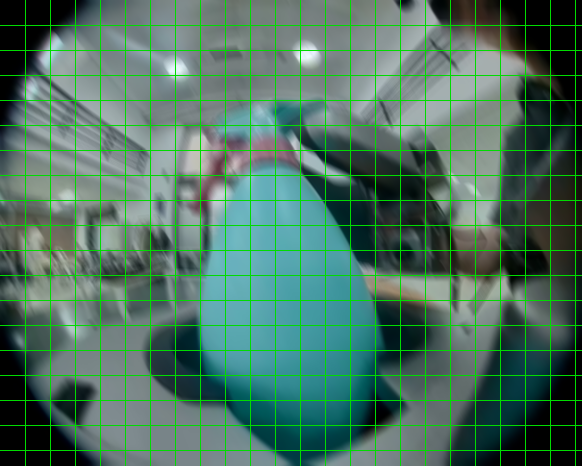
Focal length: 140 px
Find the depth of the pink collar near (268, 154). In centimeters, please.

6.6

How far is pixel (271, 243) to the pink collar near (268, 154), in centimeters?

5.0

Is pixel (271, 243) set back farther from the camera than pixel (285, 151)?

No.

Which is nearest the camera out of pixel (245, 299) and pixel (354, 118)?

pixel (245, 299)

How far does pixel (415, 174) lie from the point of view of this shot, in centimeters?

6.4

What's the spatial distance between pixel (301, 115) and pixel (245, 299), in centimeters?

11.3

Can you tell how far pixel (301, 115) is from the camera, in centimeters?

8.0

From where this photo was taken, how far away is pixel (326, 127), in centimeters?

6.2

